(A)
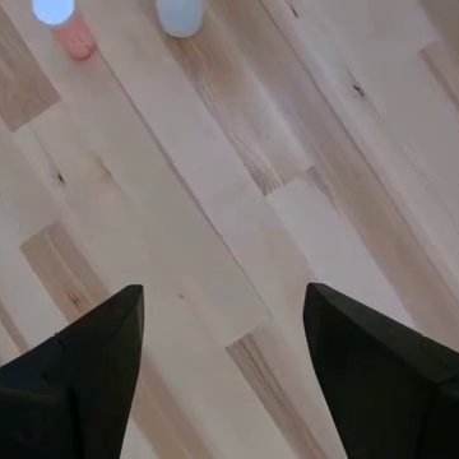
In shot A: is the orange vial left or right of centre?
left
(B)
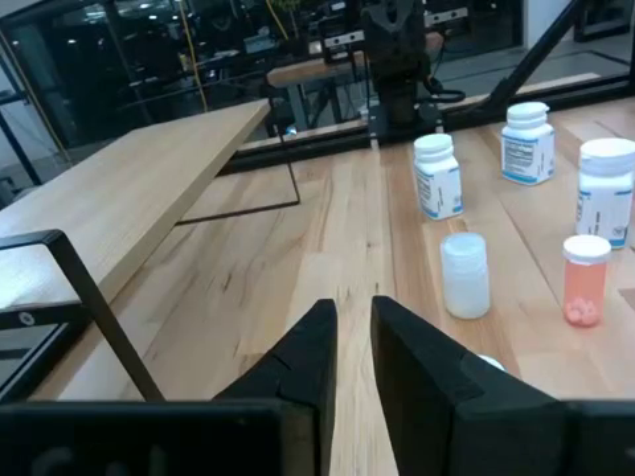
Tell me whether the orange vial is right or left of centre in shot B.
right
